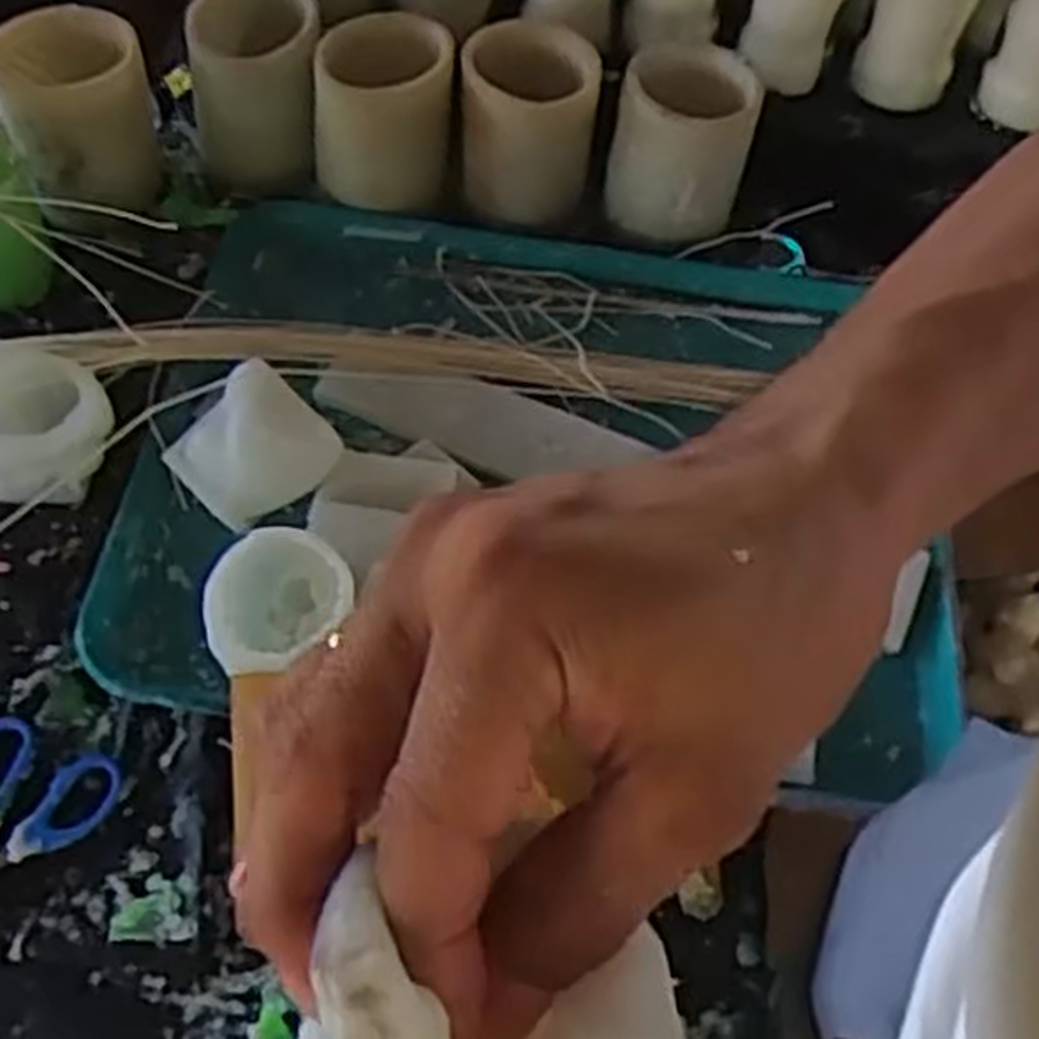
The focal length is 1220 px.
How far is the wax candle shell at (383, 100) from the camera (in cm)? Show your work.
Edge pixels: (383, 13), (383, 212)
Actual size ~ 13.2 cm
Size in pixels = 212 - 13 = 199 px
Depth = focal length * actual size / size in pixels = 1220 * 13.2 / 199 = 80.9 cm
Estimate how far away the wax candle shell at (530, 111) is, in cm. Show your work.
Edge pixels: (527, 18), (527, 228)
Actual size ~ 13.8 cm
Size in pixels = 228 - 18 = 210 px
Depth = focal length * actual size / size in pixels = 1220 * 13.8 / 210 = 80.2 cm
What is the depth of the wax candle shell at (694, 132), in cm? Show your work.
Edge pixels: (683, 44), (683, 244)
Actual size ~ 13.3 cm
Size in pixels = 244 - 44 = 200 px
Depth = focal length * actual size / size in pixels = 1220 * 13.3 / 200 = 81.1 cm
